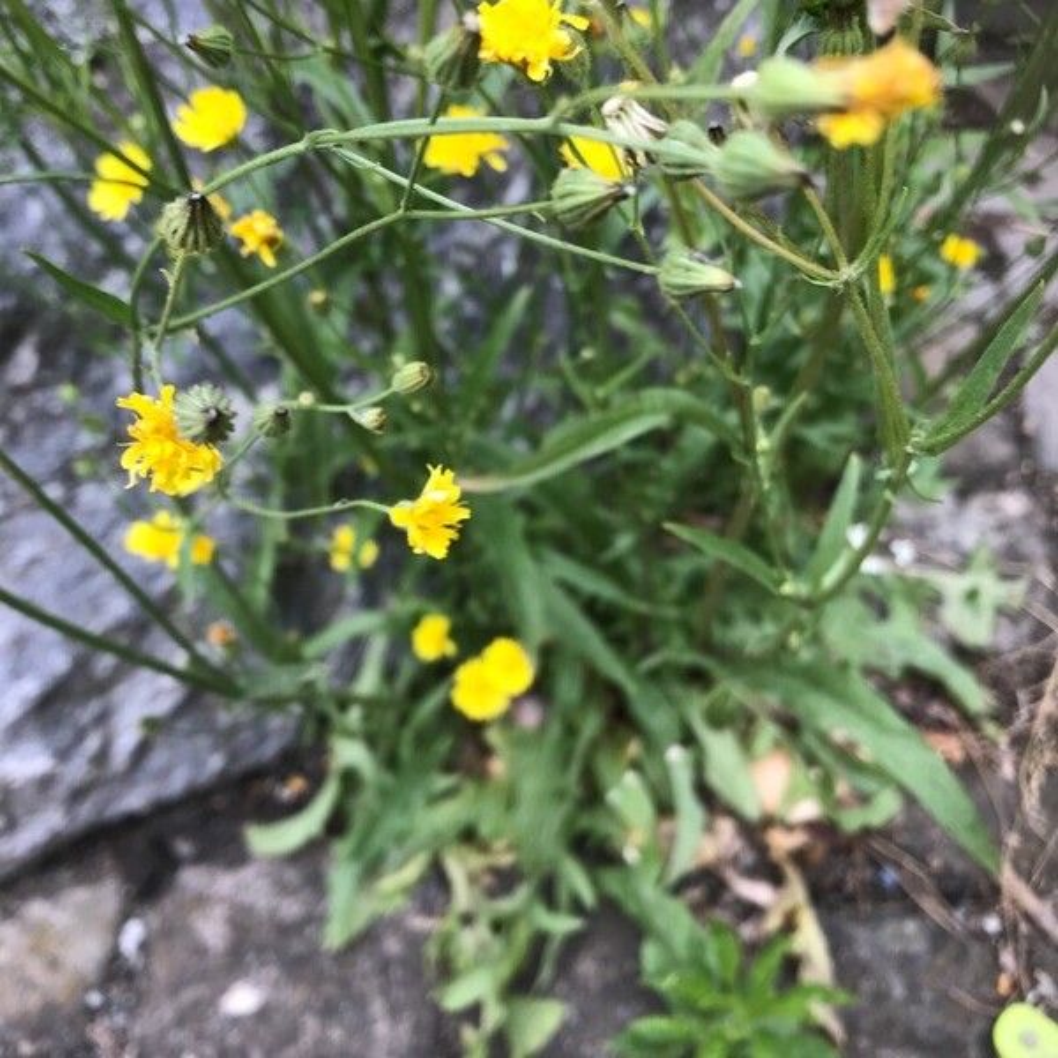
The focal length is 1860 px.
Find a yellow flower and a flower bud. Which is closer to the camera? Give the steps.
Yellow flower: at (877, 92), depth ≈ 20.8 cm
Flower bud: at (755, 166), depth ≈ 22.9 cm
Comparison: 20.8 < 22.9
Closer to the camera: yellow flower
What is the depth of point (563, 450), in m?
0.32
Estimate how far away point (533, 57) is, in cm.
25.8
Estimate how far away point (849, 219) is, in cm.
27.7
